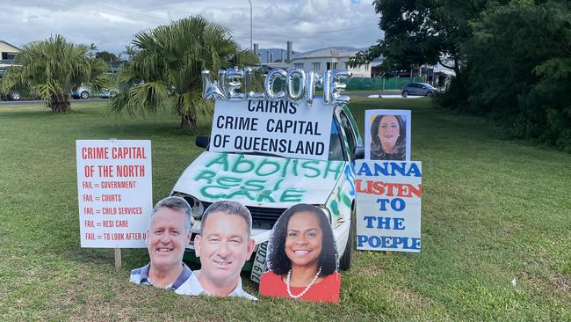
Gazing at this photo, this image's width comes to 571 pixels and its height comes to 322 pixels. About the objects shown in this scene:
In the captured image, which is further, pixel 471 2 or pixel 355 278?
pixel 471 2

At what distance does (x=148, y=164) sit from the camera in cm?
425

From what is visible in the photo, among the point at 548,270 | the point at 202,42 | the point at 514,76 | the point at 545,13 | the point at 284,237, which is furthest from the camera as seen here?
the point at 514,76

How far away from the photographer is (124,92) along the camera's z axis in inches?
512

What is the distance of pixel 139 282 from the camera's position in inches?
157

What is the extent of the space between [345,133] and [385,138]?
1.80 feet

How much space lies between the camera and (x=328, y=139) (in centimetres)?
496

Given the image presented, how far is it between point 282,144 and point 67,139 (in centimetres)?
1012

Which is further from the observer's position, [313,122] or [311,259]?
[313,122]

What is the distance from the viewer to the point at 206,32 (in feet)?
42.5

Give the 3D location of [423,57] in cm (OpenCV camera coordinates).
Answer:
(707, -528, 2452)

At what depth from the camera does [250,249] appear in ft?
12.4

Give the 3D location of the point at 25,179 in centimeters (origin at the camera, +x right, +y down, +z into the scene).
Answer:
(-432, 31, 798)

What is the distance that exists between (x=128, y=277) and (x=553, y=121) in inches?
485

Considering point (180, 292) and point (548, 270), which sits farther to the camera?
point (548, 270)

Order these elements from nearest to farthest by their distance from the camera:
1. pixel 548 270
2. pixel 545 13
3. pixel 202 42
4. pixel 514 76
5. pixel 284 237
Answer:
pixel 284 237 < pixel 548 270 < pixel 545 13 < pixel 202 42 < pixel 514 76

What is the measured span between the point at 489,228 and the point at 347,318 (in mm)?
3031

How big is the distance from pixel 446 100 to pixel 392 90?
32.9 m

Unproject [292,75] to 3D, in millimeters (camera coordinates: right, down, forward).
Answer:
(69, -898, 5027)

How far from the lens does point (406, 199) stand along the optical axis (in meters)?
4.86

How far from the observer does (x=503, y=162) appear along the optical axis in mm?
10305

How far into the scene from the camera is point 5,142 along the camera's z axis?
1257 cm

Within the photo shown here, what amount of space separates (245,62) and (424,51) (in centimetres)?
1359
